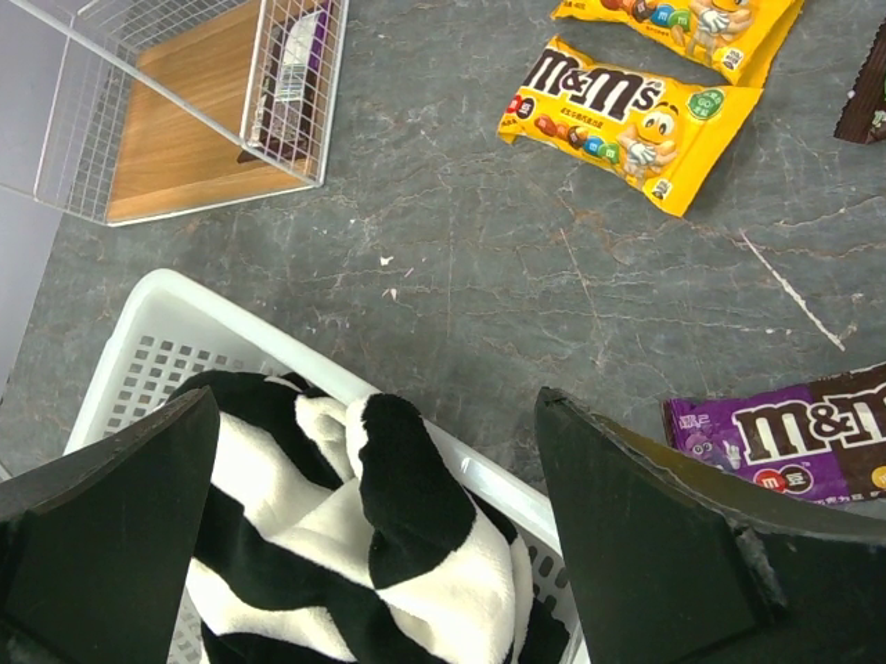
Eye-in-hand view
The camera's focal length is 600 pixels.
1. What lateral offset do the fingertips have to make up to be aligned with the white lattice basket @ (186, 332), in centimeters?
13.2 centimeters to the left
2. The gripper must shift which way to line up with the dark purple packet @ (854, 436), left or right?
right
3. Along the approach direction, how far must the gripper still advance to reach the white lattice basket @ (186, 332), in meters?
0.179 meters
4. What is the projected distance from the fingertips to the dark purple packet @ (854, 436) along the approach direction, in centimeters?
3.2 centimeters
